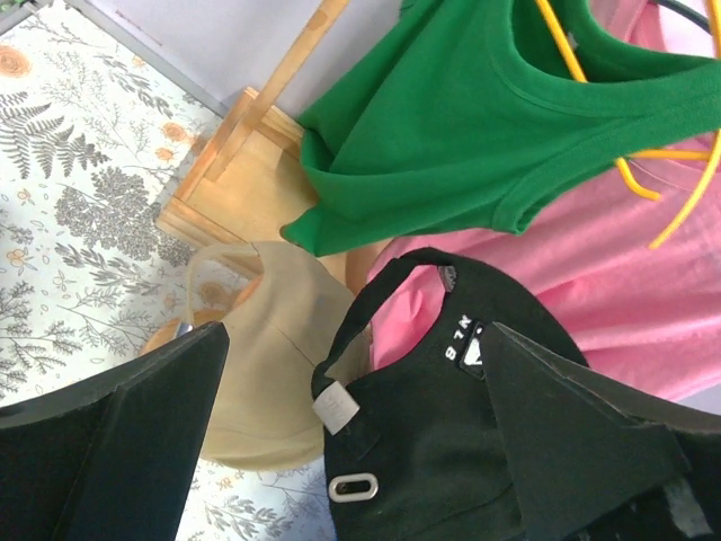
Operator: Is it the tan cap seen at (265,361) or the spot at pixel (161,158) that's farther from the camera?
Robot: The spot at pixel (161,158).
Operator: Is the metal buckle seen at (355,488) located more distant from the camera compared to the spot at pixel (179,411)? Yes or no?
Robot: Yes.
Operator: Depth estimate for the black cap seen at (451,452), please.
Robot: About 0.197 m.
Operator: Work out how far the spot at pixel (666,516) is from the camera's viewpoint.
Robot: About 0.064 m.
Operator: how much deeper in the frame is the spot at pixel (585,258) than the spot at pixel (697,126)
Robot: About 0.154 m.
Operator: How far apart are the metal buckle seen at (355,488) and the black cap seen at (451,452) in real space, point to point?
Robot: About 0.046 m.
